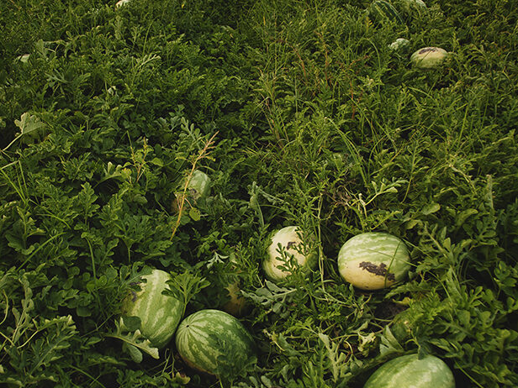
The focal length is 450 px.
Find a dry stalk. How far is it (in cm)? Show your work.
Pixel: (187, 180)
Opposite edges: (171, 238), (214, 133)
Apparent span = √((214 - 171)² + (238 - 133)²) = 113 px
True span ≈ 43.8 cm
Depth = focal length · true span / apparent span = 450 · 43.8 / 113 = 174.4 cm
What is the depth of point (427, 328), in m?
1.249
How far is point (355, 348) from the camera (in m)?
1.389
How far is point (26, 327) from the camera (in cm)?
119.8
